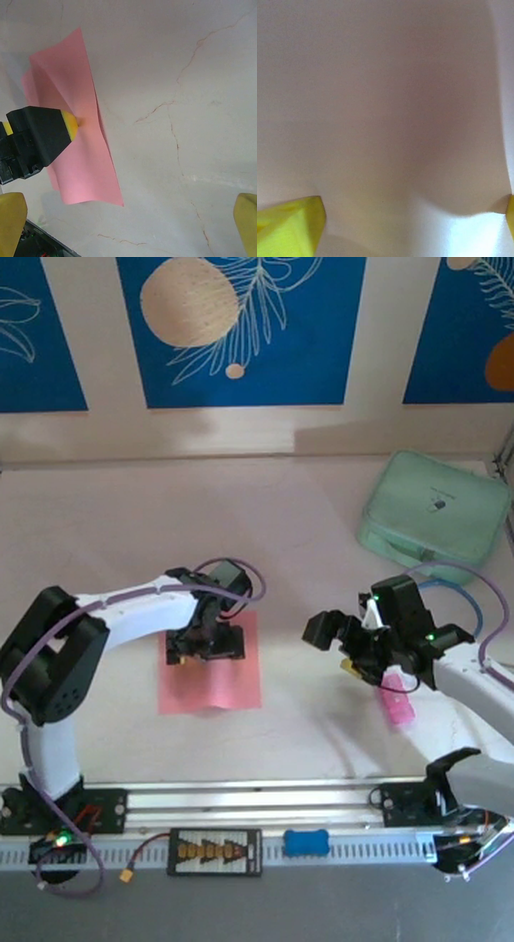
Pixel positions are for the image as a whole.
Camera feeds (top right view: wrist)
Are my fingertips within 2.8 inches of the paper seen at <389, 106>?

yes

